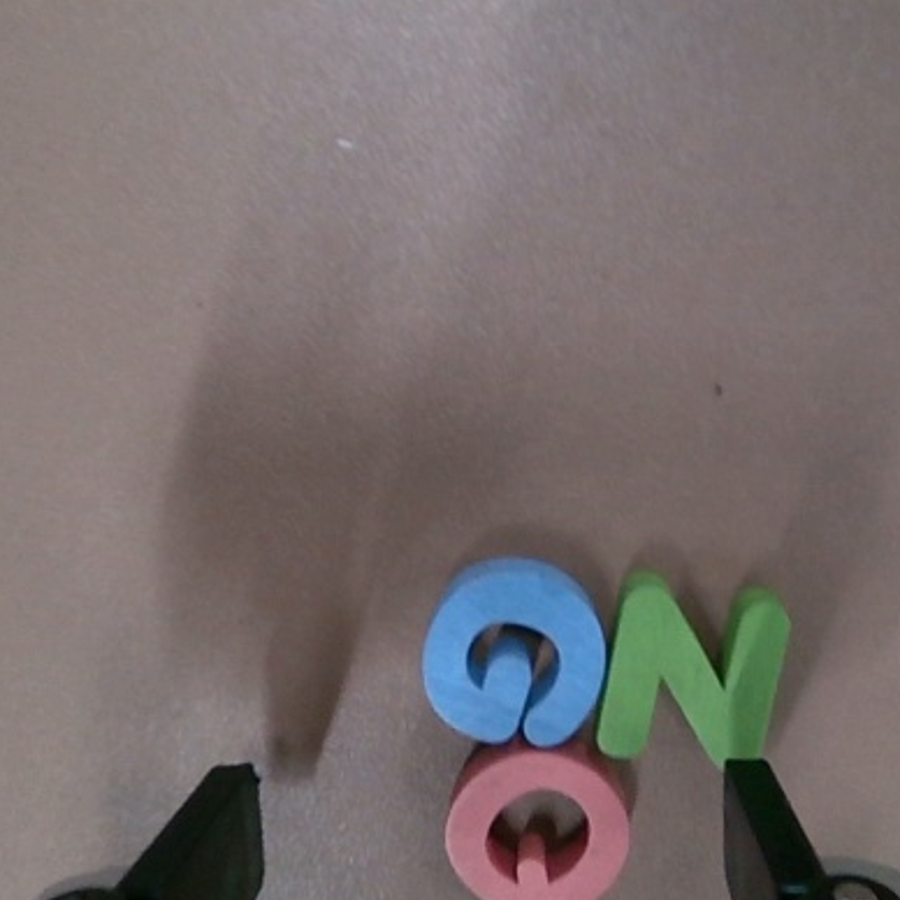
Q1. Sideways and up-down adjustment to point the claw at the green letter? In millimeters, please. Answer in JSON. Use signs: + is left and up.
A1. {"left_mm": -28, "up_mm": 29}

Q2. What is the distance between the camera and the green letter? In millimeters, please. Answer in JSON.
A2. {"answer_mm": 152}

